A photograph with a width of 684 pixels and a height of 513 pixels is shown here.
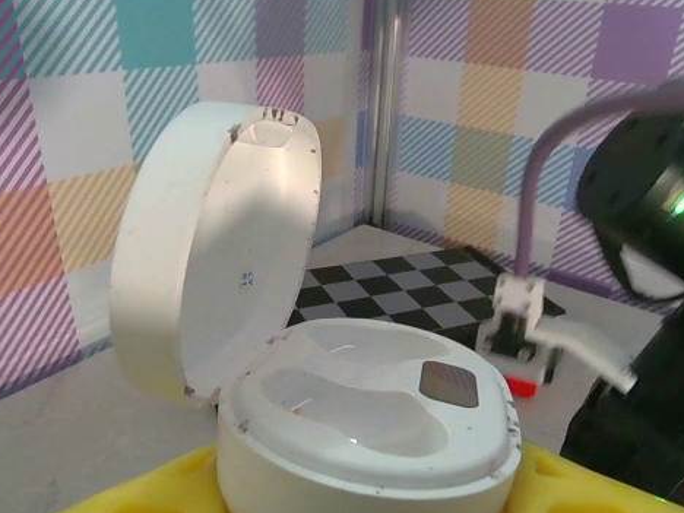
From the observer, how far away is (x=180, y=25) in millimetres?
575

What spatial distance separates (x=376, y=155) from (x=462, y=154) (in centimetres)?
13.8

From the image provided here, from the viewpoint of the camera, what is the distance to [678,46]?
0.645 metres

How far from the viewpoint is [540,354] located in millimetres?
278

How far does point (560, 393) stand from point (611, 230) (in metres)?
0.353

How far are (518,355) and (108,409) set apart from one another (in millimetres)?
362

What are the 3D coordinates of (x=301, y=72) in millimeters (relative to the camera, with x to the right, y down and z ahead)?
(-51, -236, 740)

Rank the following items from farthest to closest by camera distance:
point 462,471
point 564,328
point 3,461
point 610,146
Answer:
point 3,461 → point 564,328 → point 610,146 → point 462,471

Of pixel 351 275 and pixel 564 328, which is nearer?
pixel 564 328

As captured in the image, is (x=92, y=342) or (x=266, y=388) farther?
(x=92, y=342)

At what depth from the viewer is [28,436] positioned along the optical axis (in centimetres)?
45.8

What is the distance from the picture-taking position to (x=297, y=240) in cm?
10.8

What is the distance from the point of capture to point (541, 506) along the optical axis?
0.064m

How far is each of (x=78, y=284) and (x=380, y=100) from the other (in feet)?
1.691

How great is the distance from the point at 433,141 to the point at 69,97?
1.726ft

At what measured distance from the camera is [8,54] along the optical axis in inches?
17.96

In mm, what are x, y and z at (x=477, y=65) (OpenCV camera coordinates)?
(189, -267, 795)

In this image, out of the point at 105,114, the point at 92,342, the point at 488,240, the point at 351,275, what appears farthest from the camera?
the point at 488,240

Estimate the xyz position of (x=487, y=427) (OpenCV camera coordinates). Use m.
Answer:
(0.018, 0.021, 0.070)

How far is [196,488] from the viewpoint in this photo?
0.235ft

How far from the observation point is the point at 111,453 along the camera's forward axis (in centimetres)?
44.3

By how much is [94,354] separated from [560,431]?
0.456 m

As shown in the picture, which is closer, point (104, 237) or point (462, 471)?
point (462, 471)
